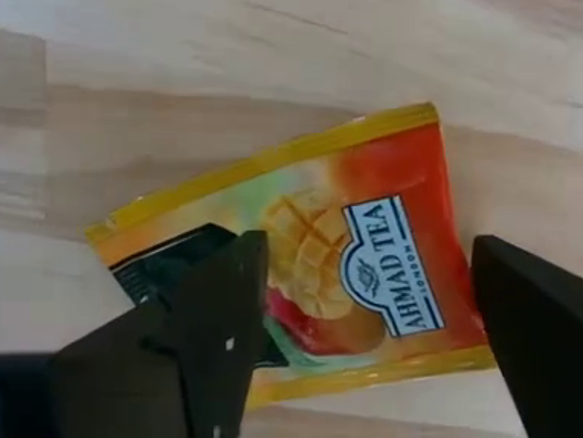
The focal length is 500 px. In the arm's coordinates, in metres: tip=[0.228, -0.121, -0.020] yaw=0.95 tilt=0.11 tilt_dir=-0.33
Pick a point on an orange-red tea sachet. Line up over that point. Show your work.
Orange-red tea sachet: at (339, 263)
Spot straight below the gripper: (373, 254)
Offset right in the image ≈ -0.008 m
Offset up in the image ≈ 0.011 m
Image right, in the arm's axes = (cos(yaw), sin(yaw)) = (cos(0.95), sin(0.95)) = (0.582, 0.813)
Image up, in the arm's axes = (-sin(yaw), cos(yaw)) = (-0.813, 0.582)
Move = offset right × image right + offset up × image up = -0.008 × (0.582, 0.813) + 0.011 × (-0.813, 0.582) = (-0.014, 0.000) m
Target = tip + move = (0.228, -0.121) + (-0.014, 0.000) = (0.214, -0.121) m
Length of the move = √((-0.014)² + 0.000²) = 0.014 m
Lined up to begin with (within 0.02 m)? 0.014 < 0.02, so yes
